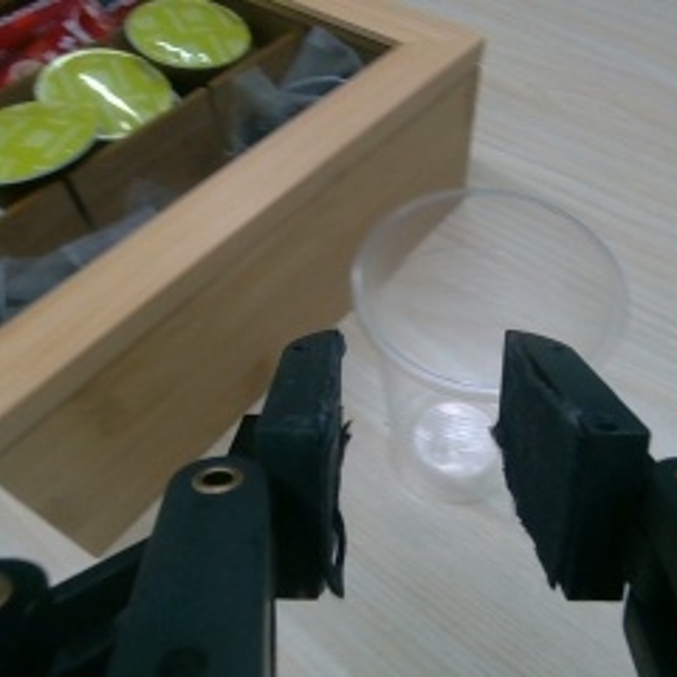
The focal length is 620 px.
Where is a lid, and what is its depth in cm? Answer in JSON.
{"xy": [187, 35], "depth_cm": 27.3}
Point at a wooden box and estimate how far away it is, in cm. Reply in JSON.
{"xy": [86, 396], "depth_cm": 16.7}
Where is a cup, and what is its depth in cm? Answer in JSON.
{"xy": [480, 263], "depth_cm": 18.9}
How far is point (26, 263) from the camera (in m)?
0.207
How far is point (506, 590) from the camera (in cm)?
20.3
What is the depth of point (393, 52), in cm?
23.9
